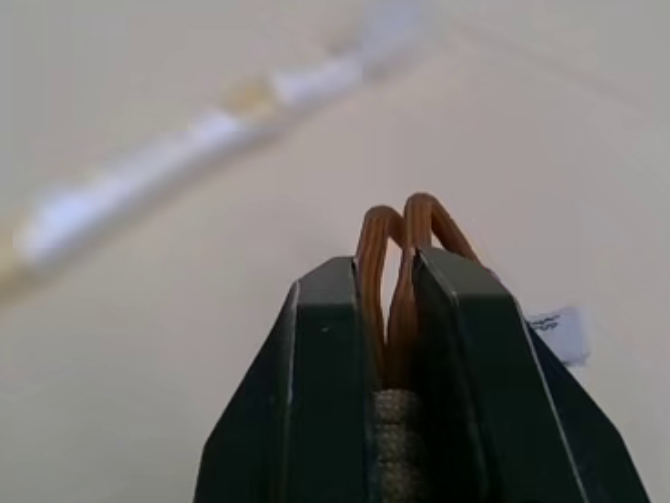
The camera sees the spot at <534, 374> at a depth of 2.6 inches.
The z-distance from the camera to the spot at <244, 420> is 2.6 inches.
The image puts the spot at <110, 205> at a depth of 7.5 inches.
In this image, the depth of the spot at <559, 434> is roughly 2.4 inches.
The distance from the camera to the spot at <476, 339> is 2.7 inches.
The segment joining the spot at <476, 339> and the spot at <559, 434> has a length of 0.5 inches.
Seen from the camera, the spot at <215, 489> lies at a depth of 2.4 inches.
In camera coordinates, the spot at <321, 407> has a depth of 2.4 inches.
